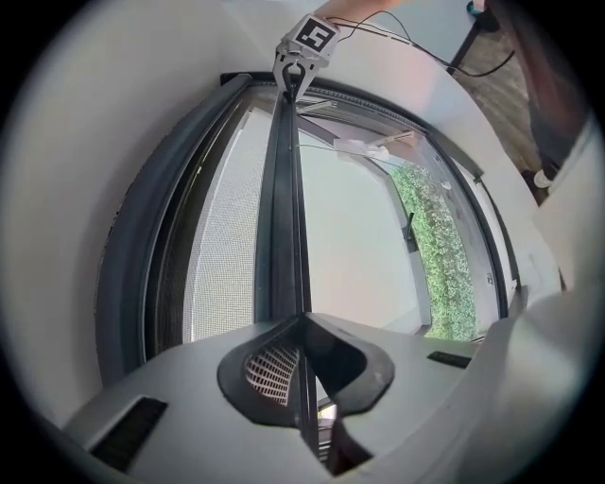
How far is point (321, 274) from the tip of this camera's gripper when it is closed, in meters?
0.198

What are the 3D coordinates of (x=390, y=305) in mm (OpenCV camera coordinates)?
(272, 203, 382)

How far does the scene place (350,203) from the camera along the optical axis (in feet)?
1.488

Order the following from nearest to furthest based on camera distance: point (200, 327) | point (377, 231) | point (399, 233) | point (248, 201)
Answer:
point (200, 327)
point (248, 201)
point (377, 231)
point (399, 233)

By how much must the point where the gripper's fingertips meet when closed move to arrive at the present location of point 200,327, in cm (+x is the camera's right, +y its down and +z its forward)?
(-15.6, 7.2, 5.2)

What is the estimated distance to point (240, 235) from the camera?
24.3 centimetres

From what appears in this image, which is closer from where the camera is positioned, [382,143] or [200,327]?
[200,327]

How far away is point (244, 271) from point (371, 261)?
0.349m

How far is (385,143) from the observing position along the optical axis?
0.534 meters

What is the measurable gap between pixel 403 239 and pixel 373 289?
359 mm

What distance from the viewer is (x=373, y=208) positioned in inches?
20.74

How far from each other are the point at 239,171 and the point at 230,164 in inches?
1.14

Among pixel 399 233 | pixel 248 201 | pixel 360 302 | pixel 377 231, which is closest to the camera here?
pixel 248 201

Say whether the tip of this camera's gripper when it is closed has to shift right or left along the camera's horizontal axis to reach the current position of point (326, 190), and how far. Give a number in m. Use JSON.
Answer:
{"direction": "right", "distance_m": 0.063}

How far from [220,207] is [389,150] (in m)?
0.752

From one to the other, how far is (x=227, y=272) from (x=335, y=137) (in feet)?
2.035

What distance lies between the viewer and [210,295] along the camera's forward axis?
18.6 centimetres

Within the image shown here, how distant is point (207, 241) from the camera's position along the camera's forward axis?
0.690 ft

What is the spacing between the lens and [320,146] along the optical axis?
50.8cm

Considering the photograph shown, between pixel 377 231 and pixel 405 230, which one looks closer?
pixel 377 231

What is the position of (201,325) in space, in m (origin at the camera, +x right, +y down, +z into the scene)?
(-0.146, 0.123, 0.163)

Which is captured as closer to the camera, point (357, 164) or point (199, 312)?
point (199, 312)

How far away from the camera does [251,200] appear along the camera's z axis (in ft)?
0.916

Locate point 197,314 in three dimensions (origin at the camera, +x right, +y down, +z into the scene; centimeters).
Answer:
(-15.3, 10.7, 16.5)

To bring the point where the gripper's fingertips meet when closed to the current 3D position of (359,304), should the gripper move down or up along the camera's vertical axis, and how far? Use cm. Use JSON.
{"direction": "down", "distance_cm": 10.6}

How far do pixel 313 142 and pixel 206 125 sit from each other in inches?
17.48

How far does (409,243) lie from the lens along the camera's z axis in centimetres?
56.2
